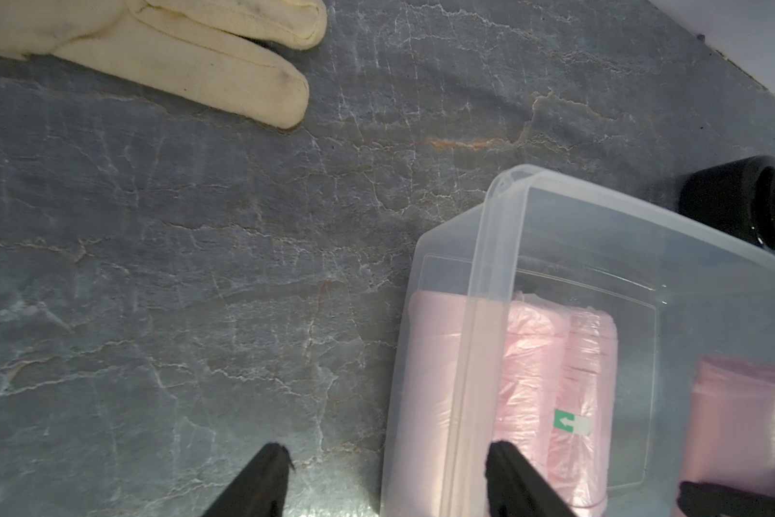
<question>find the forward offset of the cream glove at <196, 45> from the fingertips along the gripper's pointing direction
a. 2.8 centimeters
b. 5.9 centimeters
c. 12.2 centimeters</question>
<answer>c. 12.2 centimeters</answer>
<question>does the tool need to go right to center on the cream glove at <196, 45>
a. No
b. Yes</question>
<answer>a. No</answer>
